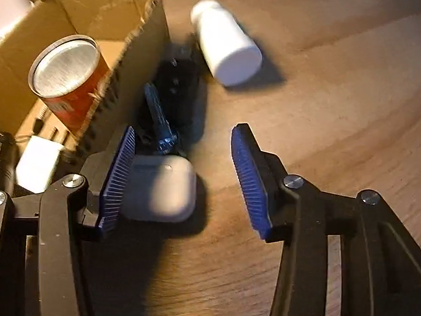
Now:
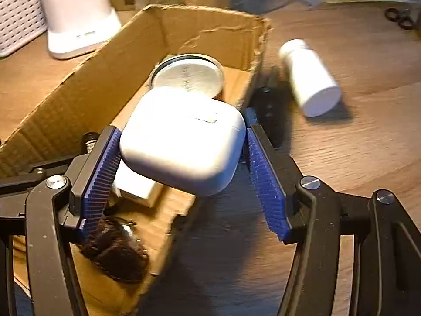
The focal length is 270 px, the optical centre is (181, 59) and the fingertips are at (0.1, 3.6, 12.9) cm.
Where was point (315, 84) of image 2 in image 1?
[225, 47]
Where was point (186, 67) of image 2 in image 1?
[66, 52]
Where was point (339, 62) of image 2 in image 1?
[272, 19]
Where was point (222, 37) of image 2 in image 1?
[121, 11]
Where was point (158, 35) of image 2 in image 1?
[63, 22]
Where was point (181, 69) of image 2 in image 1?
[62, 54]
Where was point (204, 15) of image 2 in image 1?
out of view
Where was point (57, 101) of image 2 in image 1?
out of view
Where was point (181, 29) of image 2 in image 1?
[82, 11]
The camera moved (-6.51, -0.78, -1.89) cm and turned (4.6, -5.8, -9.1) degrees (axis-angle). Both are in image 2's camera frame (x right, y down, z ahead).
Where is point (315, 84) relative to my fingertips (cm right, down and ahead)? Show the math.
Match in image 1: (225, 47)
Lens distortion: too large to triangulate
Depth ≈ 21.4 cm
Right of the camera ≈ 11.6 cm
Down from the camera ≈ 2.2 cm
From the fingertips = (right, down, depth) - fingertips = (11.6, 2.2, 21.4) - (0.1, 3.6, 12.9) = (11.5, -1.4, 8.5) cm
Is that point where the fingertips would close? no
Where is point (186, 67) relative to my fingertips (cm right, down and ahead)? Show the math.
Match in image 1: (66, 52)
Lens distortion: too large to triangulate
Depth ≈ 20.4 cm
Right of the camera = (x - centre x) * depth / focal length = (186 - 181) * 20.4 / 270 = 0.4 cm
Down from the camera = (y - centre y) * depth / focal length = (67 - 59) * 20.4 / 270 = 0.6 cm
From the fingertips = (right, down, depth) - fingertips = (0.4, 0.6, 20.4) - (0.1, 3.6, 12.9) = (0.3, -3.0, 7.5) cm
Is that point where the fingertips would close? no
